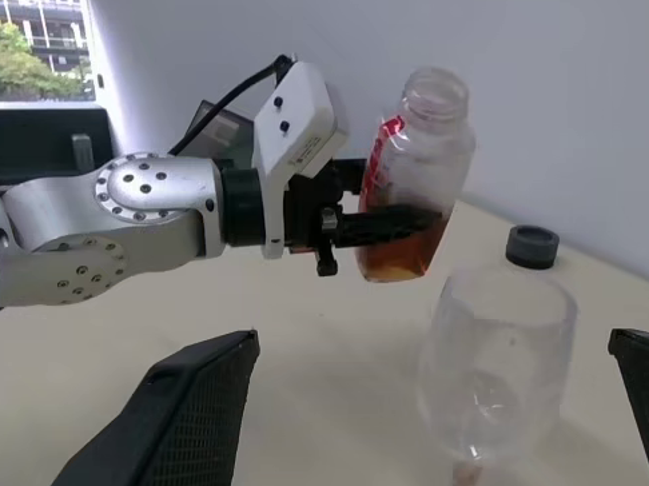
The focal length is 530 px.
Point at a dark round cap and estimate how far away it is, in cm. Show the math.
Pixel: (534, 247)
Edge pixels: (508, 242), (556, 252)
Size in pixels = √((556 − 508)² + (252 − 242)²) = 49 px
True size ≈ 5.8 cm
Distance from the camera = focal length × true size ÷ size in pixels = 530 × 5.8 ÷ 49 = 62.7 cm
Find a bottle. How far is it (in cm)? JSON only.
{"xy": [417, 164], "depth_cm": 30.6}
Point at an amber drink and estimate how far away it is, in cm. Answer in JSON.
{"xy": [397, 255], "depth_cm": 35.8}
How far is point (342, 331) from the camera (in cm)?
48.5
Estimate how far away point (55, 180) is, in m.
0.272
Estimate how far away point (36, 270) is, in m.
0.265
